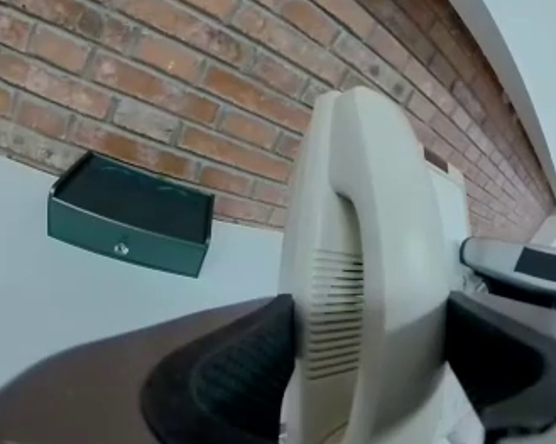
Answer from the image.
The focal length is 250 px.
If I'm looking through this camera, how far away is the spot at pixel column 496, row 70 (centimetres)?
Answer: approx. 43.8 cm
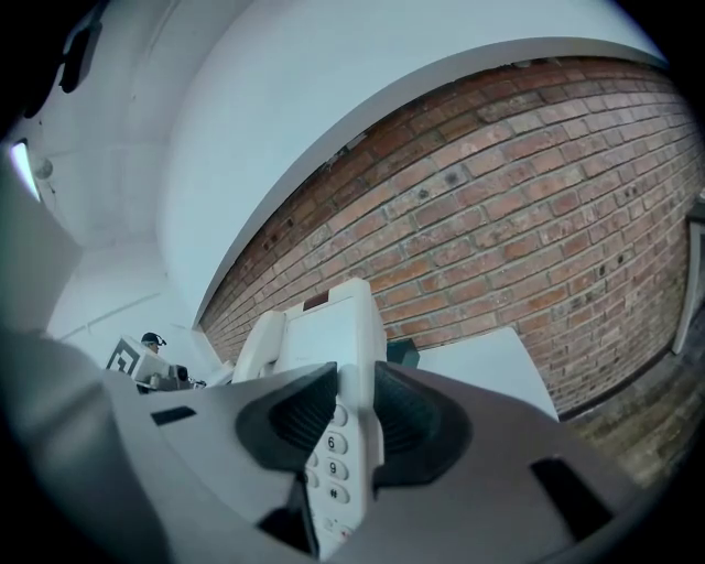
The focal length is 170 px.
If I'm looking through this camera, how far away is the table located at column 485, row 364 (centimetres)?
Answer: approx. 33.3 cm
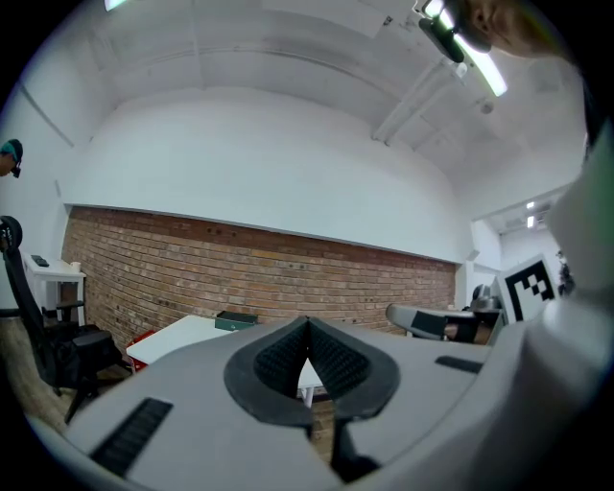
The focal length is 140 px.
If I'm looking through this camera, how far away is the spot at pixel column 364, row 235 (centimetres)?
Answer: approx. 113.1 cm
